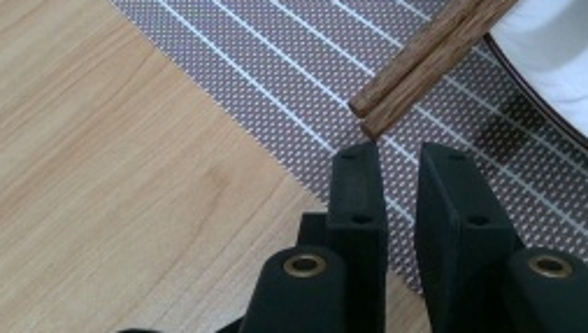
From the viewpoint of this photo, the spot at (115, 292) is 5.6 inches away.
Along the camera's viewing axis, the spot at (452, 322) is 3.0 inches out.
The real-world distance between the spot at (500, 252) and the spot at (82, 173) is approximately 5.2 inches.
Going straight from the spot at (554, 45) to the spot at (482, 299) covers 3.3 inches.
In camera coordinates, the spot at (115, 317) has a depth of 5.4 inches.
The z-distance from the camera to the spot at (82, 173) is 6.4 inches.
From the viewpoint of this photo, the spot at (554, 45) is 4.9 inches away.
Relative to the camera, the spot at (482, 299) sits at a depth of 2.9 inches.
